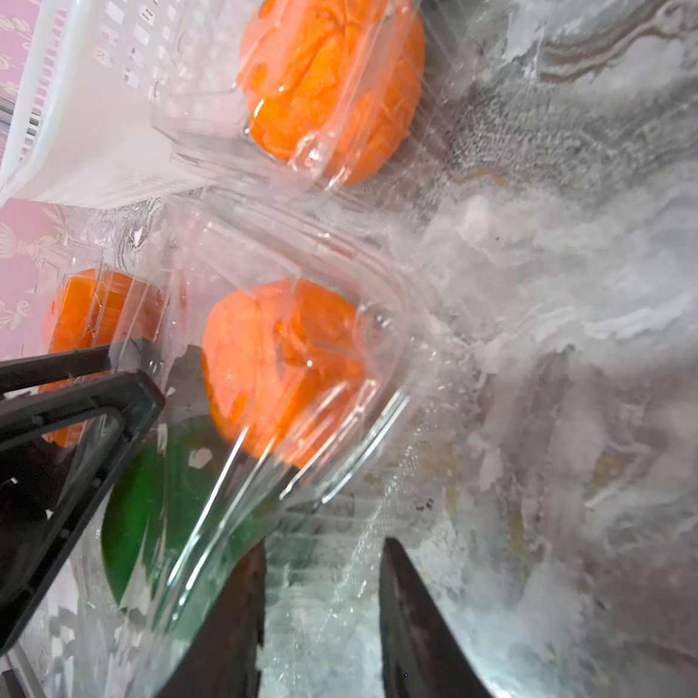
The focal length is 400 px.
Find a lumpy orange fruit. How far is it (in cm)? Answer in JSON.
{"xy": [313, 25], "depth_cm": 12.7}
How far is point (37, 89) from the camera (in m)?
0.43
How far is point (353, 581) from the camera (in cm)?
14.6
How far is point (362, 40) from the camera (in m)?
0.12
